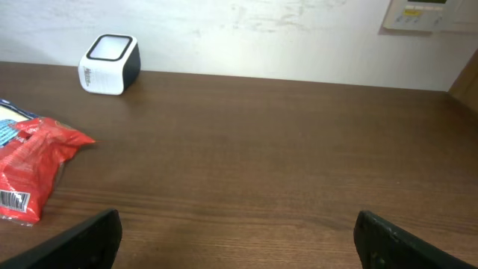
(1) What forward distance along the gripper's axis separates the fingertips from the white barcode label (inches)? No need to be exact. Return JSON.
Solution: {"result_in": 5}
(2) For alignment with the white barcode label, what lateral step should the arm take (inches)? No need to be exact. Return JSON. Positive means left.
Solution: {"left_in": 9}
